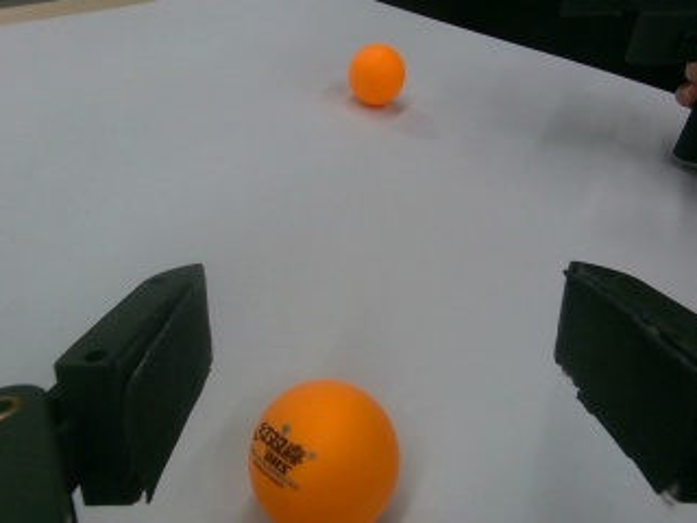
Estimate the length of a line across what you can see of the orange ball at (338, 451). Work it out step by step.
Physical size ≈ 3.7 cm
Edges: (251, 451), (397, 451)
Size in the image = 397 − 251 = 146 px
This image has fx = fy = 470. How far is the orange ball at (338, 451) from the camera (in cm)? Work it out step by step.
Distance = focal length × physical size ÷ size in the image = 470 × 3.7 ÷ 146 = 11.9 cm
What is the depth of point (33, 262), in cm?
18.9
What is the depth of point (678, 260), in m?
0.256
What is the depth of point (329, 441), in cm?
11.1
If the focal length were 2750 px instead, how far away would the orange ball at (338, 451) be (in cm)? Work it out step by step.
Distance = focal length × physical size ÷ size in the image = 2750 × 3.7 ÷ 146 = 69.7 cm
